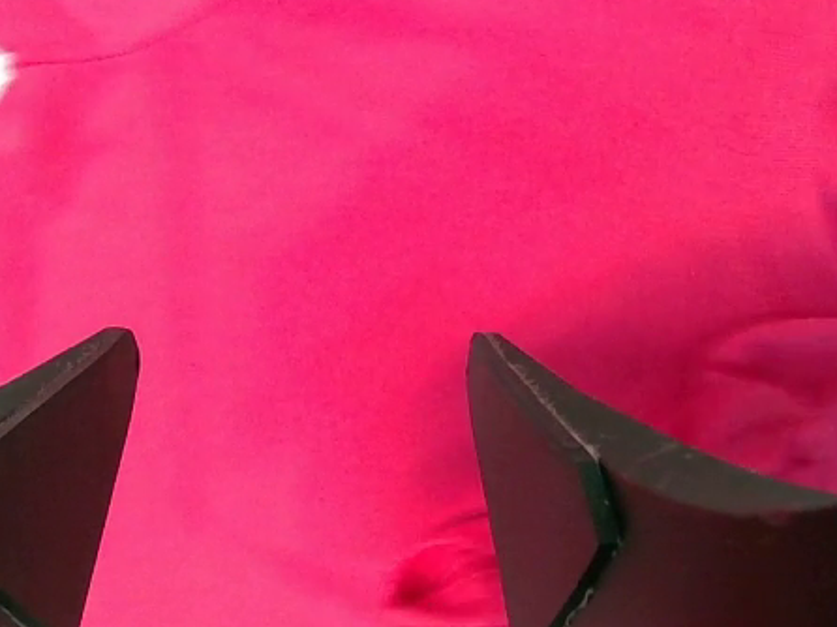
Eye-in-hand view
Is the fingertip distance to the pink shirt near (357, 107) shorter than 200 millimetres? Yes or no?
yes

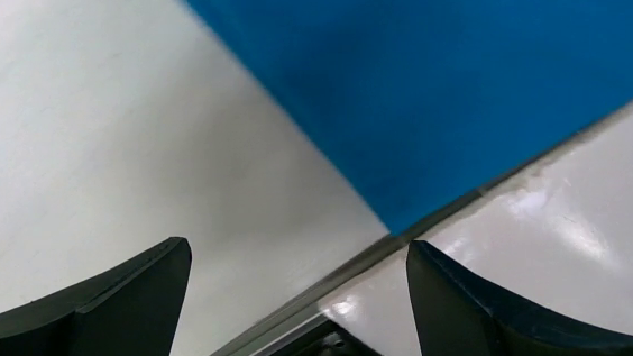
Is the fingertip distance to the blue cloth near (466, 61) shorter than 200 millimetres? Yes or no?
yes

